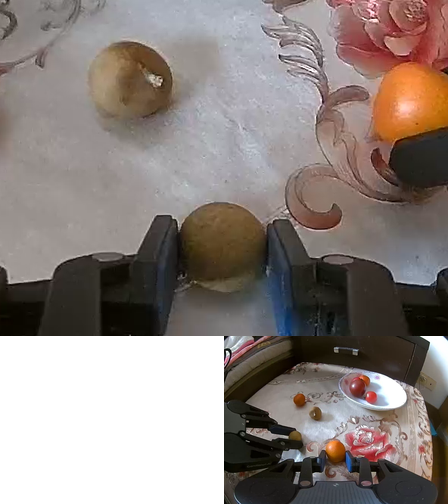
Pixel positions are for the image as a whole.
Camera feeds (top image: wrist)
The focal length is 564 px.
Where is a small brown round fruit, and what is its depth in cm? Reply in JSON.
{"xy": [222, 244], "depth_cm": 14.2}
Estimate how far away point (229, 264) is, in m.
0.142
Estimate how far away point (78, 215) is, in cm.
17.5
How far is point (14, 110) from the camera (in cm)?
20.0
